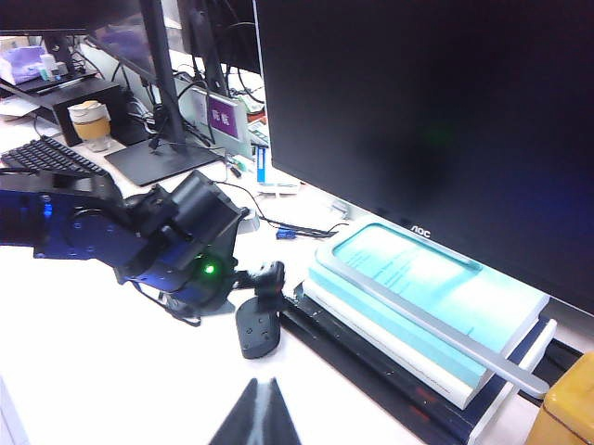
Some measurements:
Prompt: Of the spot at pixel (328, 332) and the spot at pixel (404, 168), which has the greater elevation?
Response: The spot at pixel (404, 168).

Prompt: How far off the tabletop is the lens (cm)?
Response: 49.3 centimetres.

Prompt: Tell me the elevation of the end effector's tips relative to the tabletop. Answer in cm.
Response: 40.8 centimetres.

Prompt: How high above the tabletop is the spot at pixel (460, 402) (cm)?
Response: 6.4 centimetres.

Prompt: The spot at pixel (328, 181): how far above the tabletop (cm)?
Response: 20.4 centimetres.

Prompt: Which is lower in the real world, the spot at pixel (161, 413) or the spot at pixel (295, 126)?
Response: The spot at pixel (161, 413).

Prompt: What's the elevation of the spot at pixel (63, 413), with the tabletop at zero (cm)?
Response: 0.0 centimetres.

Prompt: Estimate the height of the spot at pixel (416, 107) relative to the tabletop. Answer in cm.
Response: 33.6 centimetres.

